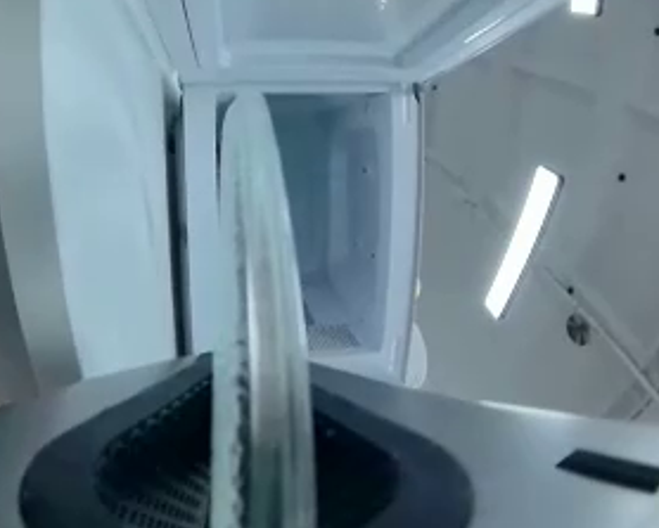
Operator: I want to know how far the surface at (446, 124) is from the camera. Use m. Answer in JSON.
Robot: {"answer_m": 4.424}
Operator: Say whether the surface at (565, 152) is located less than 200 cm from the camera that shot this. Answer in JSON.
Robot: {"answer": false}
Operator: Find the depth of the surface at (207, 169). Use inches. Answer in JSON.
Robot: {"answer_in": 11.9}
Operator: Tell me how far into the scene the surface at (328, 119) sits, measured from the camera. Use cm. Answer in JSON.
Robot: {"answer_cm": 55.4}
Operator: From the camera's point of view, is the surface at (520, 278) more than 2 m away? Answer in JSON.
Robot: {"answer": true}
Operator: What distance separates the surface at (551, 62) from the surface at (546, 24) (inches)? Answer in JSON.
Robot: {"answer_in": 14.4}
